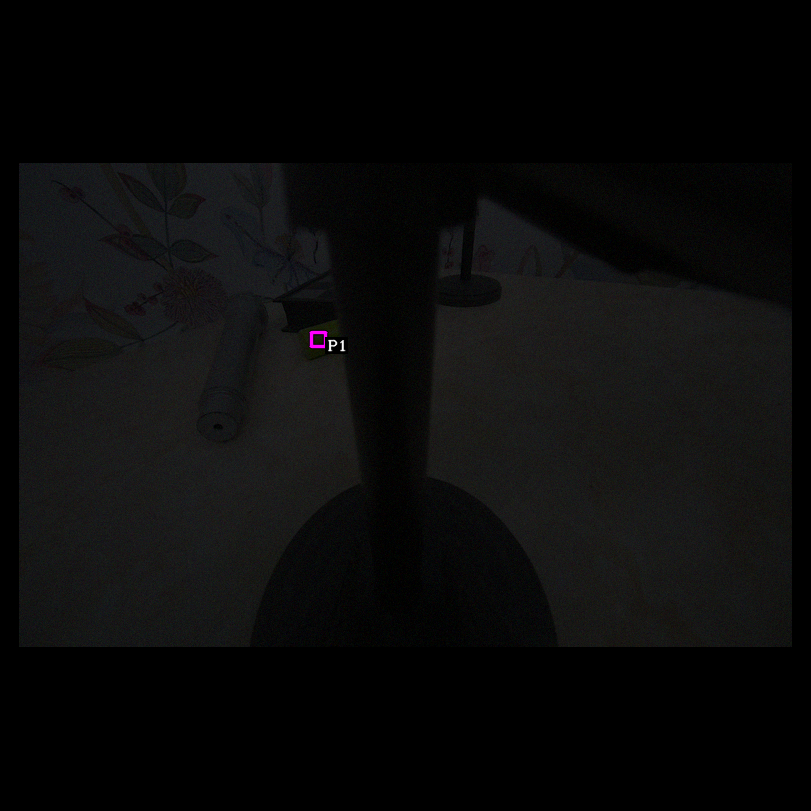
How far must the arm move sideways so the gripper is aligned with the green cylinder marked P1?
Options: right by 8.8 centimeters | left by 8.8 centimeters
left by 8.8 centimeters
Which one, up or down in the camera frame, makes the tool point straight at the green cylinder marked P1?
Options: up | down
up
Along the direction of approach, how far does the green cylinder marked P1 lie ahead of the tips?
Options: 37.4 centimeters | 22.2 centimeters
22.2 centimeters
